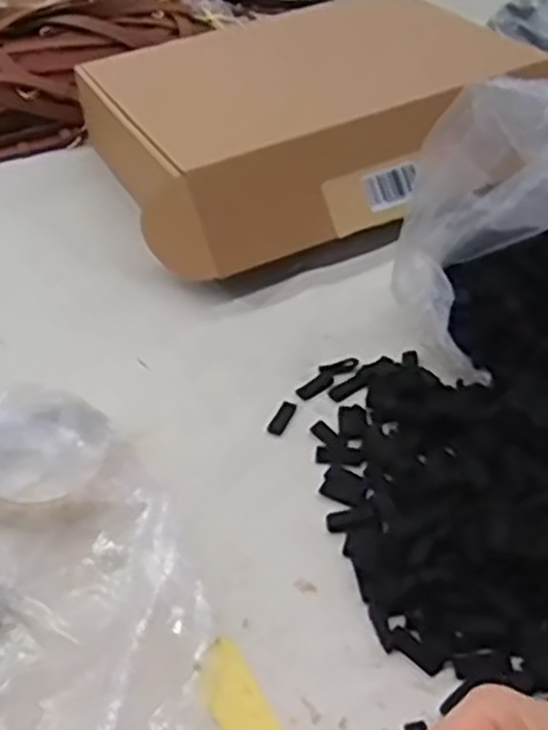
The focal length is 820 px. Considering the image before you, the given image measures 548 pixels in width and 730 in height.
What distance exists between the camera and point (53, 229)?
0.72 metres

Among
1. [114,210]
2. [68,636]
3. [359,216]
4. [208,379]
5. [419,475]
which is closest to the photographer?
[68,636]

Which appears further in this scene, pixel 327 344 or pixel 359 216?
pixel 359 216

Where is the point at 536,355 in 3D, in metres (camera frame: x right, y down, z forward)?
(0.167, -0.006, 0.531)

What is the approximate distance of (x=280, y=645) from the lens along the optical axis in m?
0.41

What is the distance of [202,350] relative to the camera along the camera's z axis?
1.895ft

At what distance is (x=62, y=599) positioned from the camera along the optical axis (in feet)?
1.32

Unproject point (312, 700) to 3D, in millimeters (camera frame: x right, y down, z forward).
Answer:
(17, 153, 385)

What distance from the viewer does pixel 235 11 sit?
0.93 m

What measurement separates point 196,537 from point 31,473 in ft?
0.33

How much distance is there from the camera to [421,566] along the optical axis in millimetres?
417

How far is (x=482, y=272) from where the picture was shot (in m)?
0.57

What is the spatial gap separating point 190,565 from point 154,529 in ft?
0.10

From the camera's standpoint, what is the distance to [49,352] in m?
0.59

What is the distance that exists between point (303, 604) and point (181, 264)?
0.981ft

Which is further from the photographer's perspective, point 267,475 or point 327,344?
point 327,344

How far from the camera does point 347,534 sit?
1.479 feet

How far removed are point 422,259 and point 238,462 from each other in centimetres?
18.6

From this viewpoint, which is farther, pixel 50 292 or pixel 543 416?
pixel 50 292

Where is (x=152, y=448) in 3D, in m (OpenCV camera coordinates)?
(-0.074, 0.051, 0.498)

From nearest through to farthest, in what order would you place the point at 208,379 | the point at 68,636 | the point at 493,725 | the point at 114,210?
the point at 493,725, the point at 68,636, the point at 208,379, the point at 114,210

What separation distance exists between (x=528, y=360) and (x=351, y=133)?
0.22m

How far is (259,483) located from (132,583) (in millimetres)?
99
